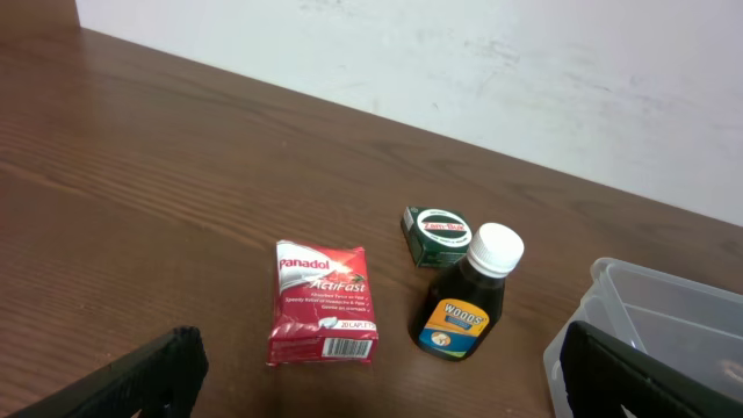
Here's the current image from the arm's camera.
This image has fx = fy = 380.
[INFO] approach-axis distance from fingertips to the container at pixel (671, 315): 5.3 in
[INFO] approach-axis distance from fingertips to the small green box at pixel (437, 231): 9.6 in
[INFO] approach-axis distance from fingertips to the red Panadol pack: 4.3 in
[INFO] the container at pixel (671, 315) L-R distance from jaws: Right by 8.3 in
[INFO] left/right shift for the red Panadol pack: Left by 1.2 in
[INFO] the small green box left-right offset relative to the gripper: Right by 2.4 in
